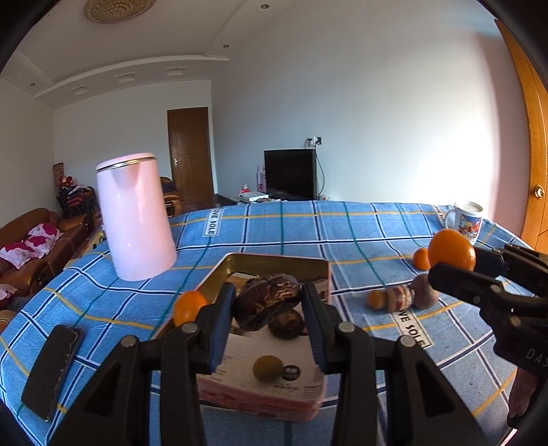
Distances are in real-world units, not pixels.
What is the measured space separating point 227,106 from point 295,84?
6.078 feet

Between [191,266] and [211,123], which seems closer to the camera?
[191,266]

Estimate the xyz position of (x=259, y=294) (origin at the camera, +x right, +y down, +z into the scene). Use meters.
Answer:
(-0.005, 0.030, 0.103)

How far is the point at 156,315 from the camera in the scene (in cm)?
23.5

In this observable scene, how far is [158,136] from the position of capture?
134.33 inches

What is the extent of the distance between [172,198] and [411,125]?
3184 millimetres

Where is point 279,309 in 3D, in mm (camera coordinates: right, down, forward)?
(6, 39, 106)

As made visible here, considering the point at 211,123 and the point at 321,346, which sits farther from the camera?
the point at 211,123

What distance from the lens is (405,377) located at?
0.046 metres

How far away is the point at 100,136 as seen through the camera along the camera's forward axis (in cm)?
271.1

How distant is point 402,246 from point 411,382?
417 mm

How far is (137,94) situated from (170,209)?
8.541ft

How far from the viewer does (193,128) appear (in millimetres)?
3798

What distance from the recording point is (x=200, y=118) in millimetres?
3796

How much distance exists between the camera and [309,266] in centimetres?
28.2

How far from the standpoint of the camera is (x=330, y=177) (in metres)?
1.690

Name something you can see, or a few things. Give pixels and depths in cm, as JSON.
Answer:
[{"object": "small brown-green fruit", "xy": [267, 368], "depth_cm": 16.3}, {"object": "dark brown wrinkled fruit", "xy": [265, 300], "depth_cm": 10.1}, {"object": "pink kettle", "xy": [134, 216], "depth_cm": 29.3}, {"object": "purple round fruit", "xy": [425, 292], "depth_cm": 20.0}, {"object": "open pink tin box", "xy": [274, 262], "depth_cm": 29.5}, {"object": "orange", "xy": [187, 305], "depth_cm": 17.0}]
